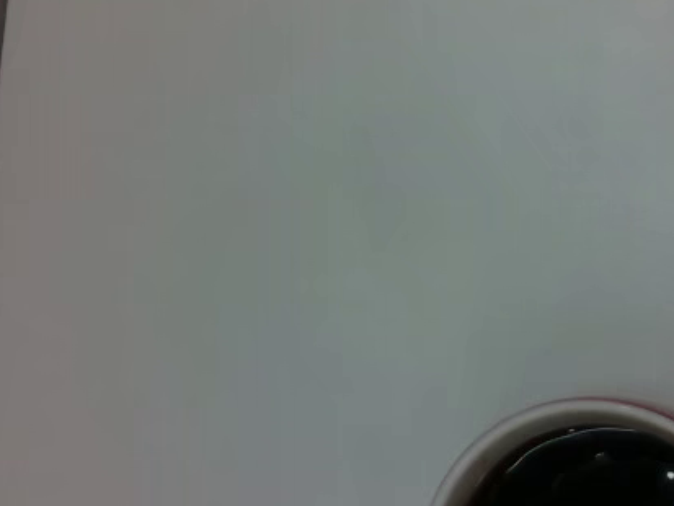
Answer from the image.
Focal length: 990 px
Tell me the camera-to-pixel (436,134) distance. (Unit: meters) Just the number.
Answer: 0.348
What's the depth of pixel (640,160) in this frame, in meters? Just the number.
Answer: 0.321
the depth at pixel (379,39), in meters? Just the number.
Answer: 0.366
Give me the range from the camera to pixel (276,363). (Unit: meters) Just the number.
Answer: 0.347
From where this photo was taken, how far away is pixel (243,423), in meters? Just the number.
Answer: 0.345
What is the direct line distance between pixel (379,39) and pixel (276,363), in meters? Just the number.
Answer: 0.124
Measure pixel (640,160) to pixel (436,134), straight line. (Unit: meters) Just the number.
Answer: 0.069
